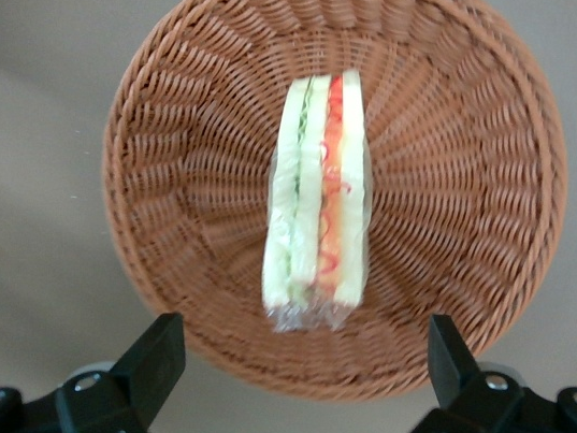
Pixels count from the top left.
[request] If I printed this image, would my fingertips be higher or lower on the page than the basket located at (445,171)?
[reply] lower
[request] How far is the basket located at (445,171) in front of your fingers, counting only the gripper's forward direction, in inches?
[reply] 5.4
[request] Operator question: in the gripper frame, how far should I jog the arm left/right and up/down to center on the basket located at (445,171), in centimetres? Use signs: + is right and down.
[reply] (8.6, -4.1)
